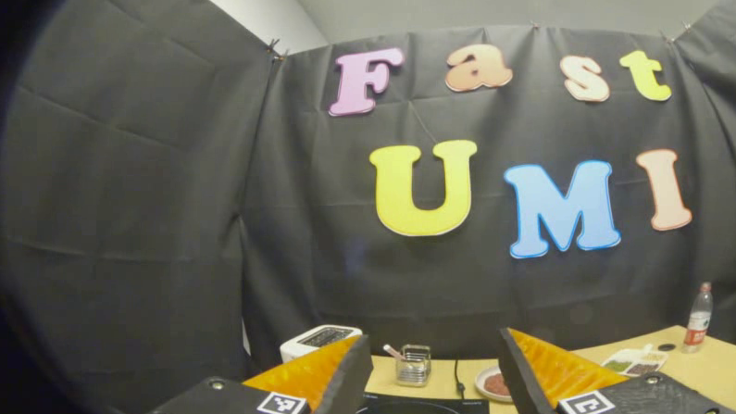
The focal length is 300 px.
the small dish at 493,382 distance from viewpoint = 574 mm
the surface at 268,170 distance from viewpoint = 1117 mm
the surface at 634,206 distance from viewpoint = 675 mm
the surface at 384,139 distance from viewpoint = 1029 mm
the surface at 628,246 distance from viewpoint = 661 mm
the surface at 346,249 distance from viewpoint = 982 mm
